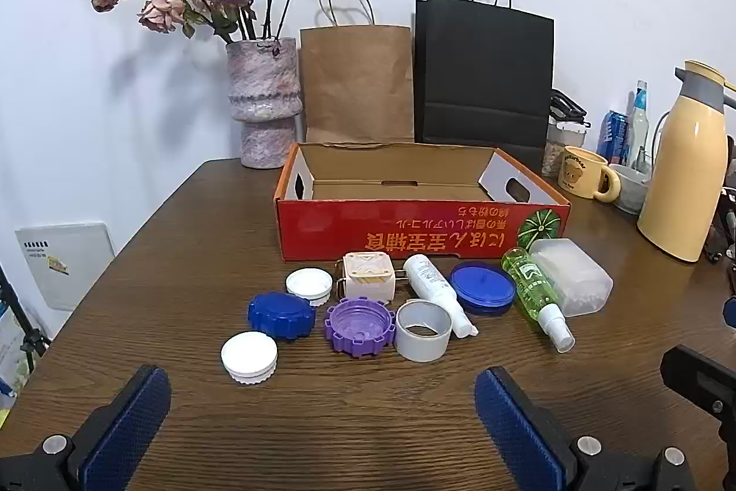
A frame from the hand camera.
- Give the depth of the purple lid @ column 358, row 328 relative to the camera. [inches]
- about 10.7 inches
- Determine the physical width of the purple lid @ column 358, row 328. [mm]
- about 53 millimetres
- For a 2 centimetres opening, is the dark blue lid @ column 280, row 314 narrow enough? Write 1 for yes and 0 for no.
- 0
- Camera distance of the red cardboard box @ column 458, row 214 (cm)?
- about 34.2 centimetres
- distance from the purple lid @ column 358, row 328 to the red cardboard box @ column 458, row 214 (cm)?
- about 16.3 centimetres
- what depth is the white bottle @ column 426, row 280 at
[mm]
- about 302 millimetres
